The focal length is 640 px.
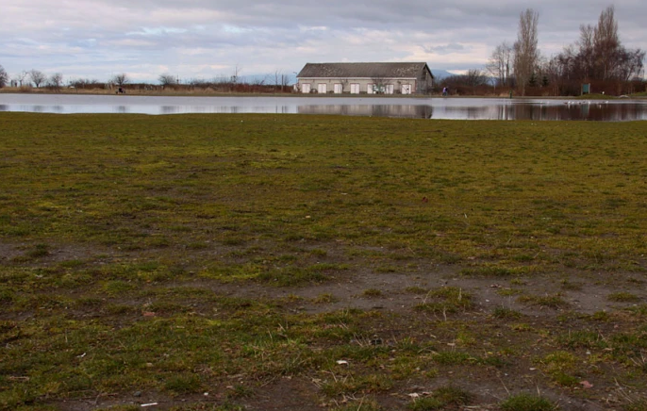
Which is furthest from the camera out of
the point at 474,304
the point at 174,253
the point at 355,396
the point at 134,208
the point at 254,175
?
the point at 254,175

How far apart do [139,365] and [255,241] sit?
348 centimetres

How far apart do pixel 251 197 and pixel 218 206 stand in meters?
1.00

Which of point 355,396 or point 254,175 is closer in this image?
point 355,396

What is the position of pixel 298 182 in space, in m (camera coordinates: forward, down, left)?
(12.02, -0.43, 0.47)

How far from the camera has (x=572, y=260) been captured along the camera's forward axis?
6731 millimetres

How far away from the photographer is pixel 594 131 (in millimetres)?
24928

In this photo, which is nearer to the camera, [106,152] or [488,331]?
[488,331]

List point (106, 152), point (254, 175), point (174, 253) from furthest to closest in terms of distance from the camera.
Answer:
point (106, 152) > point (254, 175) > point (174, 253)

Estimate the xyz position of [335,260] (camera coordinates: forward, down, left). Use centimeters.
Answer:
(681, 59, -13)

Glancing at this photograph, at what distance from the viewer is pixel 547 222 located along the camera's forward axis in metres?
8.61

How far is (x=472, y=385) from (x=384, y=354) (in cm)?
68

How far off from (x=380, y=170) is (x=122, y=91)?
69198 mm

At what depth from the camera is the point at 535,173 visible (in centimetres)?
1340

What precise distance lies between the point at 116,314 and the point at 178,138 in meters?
16.0

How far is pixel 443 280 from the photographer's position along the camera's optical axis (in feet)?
20.1

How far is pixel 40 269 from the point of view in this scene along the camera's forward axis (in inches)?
249

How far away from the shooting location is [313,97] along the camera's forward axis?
79529 mm

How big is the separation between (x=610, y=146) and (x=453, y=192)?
1042 centimetres

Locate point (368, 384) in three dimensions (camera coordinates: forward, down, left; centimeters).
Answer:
(391, 110, -28)

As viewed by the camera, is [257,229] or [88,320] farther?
[257,229]

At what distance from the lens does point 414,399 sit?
3709 millimetres

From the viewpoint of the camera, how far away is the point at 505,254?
6997mm
